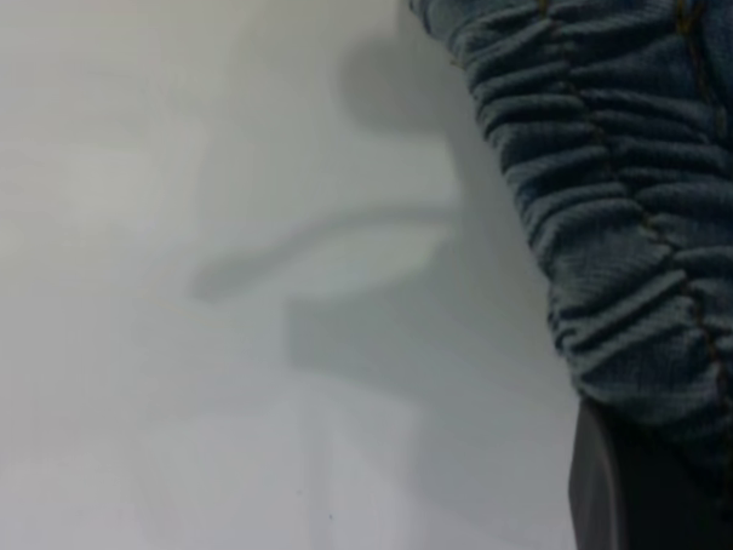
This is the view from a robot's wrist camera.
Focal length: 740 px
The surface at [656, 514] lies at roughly nine centimetres from the camera.
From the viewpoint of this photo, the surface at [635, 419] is twelve centimetres away.
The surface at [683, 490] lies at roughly ten centimetres from the camera.
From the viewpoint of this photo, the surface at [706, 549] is eight centimetres away.
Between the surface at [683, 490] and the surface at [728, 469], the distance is one centimetre.
